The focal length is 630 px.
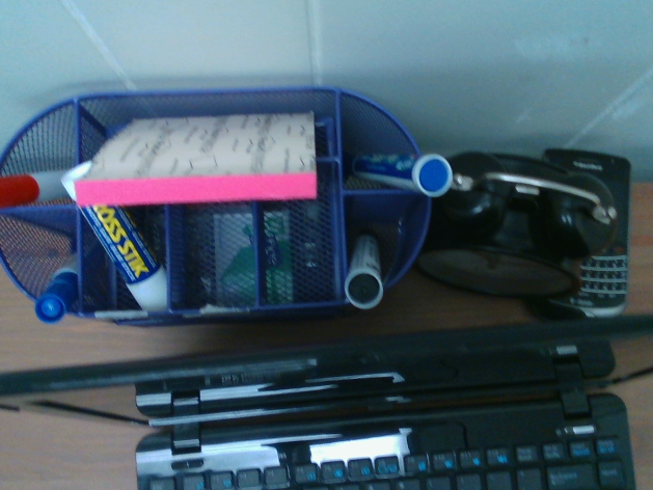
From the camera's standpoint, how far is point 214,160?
11.02 inches

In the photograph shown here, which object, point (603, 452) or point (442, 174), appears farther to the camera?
point (603, 452)

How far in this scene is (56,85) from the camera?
1.057 ft

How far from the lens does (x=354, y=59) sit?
0.305 m

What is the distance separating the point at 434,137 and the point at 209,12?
18.6cm

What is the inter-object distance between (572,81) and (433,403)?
0.202m

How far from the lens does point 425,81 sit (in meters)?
0.330

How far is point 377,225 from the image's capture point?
0.388 m

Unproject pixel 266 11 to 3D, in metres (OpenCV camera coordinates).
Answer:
(-0.025, -0.098, 0.265)

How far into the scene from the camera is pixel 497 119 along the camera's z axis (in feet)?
1.255

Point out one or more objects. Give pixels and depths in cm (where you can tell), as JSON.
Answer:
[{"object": "keyboard", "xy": [390, 475], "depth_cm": 38.3}, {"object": "blue mesh organizer", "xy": [203, 202]}, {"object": "black alarm clock", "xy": [505, 239], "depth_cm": 31.2}, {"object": "small black phone", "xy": [603, 277], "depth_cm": 38.1}]

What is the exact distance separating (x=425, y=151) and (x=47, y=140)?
233 millimetres

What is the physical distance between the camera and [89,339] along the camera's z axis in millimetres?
429

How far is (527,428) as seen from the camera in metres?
0.387

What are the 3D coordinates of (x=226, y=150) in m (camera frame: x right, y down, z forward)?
(-0.046, -0.044, 0.292)

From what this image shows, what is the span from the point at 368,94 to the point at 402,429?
7.91 inches
